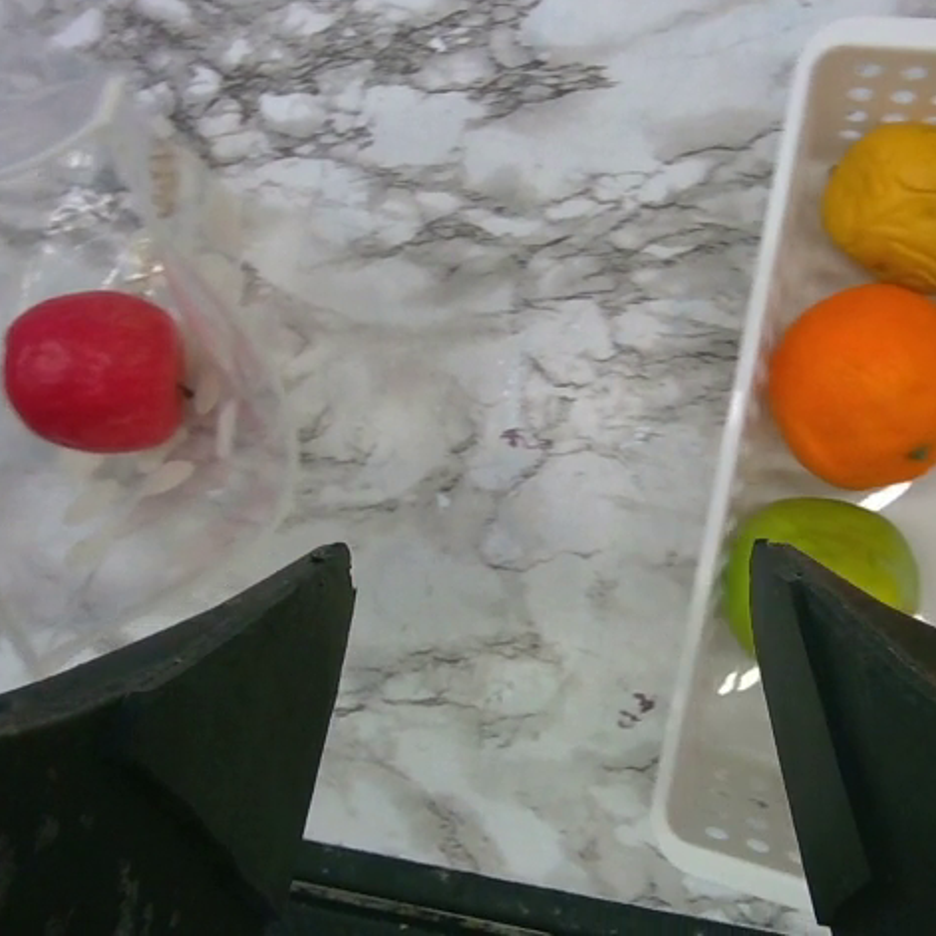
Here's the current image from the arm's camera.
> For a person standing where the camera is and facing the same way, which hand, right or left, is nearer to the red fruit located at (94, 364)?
left
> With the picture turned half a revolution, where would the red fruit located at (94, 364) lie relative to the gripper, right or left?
right
